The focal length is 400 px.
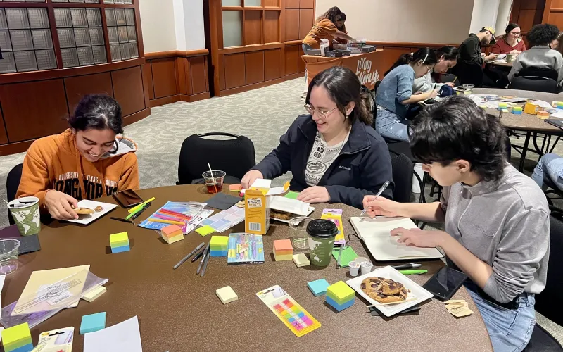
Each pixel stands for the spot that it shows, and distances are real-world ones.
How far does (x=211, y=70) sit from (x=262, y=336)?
7.24m

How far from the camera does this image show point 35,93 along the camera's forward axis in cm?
477

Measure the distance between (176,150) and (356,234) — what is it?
12.5 feet

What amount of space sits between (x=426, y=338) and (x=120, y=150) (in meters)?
1.66

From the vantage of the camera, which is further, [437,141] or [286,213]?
[286,213]

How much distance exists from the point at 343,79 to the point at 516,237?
1.10 metres

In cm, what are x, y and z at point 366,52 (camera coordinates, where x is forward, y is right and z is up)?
(739, 156, 228)

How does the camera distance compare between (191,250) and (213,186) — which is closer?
(191,250)

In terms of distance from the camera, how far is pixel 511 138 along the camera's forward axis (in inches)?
213

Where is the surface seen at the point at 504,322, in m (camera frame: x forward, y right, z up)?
(1.31, 0.73, -0.48)

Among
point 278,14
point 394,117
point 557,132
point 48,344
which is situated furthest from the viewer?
point 278,14

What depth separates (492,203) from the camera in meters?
1.34

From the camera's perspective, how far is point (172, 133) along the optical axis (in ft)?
18.4

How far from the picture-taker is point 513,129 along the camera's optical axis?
3023mm

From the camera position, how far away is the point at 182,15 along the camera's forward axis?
6.70 meters

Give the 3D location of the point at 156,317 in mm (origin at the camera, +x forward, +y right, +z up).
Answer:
(1130, -352, -399)

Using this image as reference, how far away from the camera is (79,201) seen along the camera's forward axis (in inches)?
70.7

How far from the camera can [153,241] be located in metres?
1.52

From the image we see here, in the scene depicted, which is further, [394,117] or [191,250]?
[394,117]

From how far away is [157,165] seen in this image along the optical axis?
176 inches

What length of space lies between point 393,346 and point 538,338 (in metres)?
0.71

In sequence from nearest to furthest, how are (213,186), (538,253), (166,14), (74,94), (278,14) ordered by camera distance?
(538,253) → (213,186) → (74,94) → (166,14) → (278,14)

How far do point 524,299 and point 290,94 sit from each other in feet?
23.5
